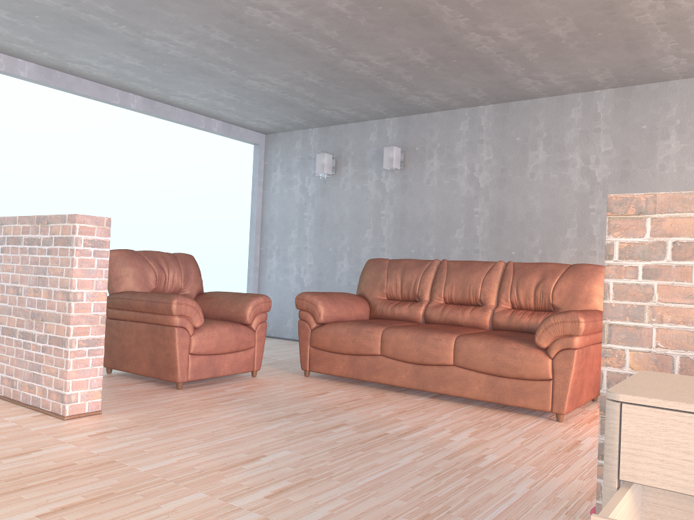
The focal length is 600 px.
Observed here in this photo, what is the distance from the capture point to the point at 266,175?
7346mm

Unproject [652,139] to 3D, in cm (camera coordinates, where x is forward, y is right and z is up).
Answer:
(486, 247, 97)

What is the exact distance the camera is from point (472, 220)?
5739mm

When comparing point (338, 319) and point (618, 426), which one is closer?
point (618, 426)

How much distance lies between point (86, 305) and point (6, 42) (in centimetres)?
272

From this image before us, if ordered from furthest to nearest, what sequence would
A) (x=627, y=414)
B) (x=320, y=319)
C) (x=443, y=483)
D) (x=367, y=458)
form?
(x=320, y=319) > (x=367, y=458) > (x=443, y=483) > (x=627, y=414)

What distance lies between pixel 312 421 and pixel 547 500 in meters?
1.39

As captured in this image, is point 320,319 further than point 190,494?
Yes

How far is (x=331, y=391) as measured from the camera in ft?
13.5

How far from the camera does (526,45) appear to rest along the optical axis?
421cm

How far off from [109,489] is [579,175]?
444 centimetres

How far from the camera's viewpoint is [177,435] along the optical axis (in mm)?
2881

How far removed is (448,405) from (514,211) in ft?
7.68

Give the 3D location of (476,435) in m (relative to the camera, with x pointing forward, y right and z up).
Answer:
(3.15, 0.68, -0.92)

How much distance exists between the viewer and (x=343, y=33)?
4.15 meters

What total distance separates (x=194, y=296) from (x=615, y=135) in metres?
3.71

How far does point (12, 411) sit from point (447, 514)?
7.90ft

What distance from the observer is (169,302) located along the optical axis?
3.87 m

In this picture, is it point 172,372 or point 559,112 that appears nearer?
point 172,372

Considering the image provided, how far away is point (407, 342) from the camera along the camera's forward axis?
408 centimetres

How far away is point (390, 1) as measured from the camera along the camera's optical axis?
363cm

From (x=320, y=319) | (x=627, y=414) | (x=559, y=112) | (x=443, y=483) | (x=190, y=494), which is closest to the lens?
(x=627, y=414)

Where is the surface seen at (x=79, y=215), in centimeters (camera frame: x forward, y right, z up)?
(310, -138, 23)
